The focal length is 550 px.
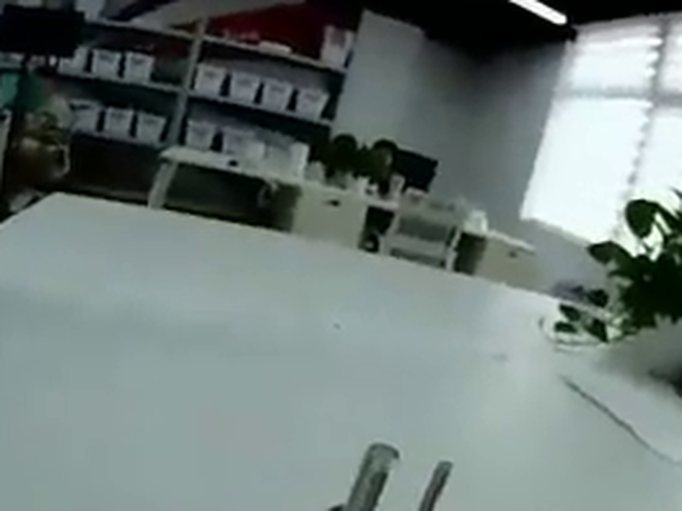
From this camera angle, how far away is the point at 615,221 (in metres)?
3.216

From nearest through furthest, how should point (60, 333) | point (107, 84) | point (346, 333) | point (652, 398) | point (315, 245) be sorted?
point (60, 333) → point (346, 333) → point (652, 398) → point (315, 245) → point (107, 84)

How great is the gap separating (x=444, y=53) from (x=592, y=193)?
2.753 meters

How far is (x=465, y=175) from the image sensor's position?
215.71 inches

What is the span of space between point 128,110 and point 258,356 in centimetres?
521.9

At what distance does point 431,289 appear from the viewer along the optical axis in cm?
105.7

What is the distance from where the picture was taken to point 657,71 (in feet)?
10.127

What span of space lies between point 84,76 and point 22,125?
1567 millimetres

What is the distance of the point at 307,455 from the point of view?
0.363 meters

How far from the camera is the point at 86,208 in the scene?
3.264ft

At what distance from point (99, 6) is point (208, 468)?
5832mm

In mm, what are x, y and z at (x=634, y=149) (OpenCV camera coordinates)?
(1904, -758, 3191)

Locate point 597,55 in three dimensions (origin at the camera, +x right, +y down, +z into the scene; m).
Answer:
(1.988, -1.619, 3.761)

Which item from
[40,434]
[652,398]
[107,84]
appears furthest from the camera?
[107,84]

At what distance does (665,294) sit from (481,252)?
8.020 ft

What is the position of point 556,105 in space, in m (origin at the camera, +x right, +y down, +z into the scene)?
(1.769, -1.289, 4.195)

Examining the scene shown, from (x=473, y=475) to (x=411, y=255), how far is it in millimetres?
2927

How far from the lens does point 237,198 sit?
4636 mm

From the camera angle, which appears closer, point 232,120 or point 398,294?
point 398,294

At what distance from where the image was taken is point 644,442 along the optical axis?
55.9 centimetres

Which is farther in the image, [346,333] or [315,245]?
[315,245]

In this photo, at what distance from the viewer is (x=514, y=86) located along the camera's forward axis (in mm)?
4946

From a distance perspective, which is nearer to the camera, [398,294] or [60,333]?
[60,333]
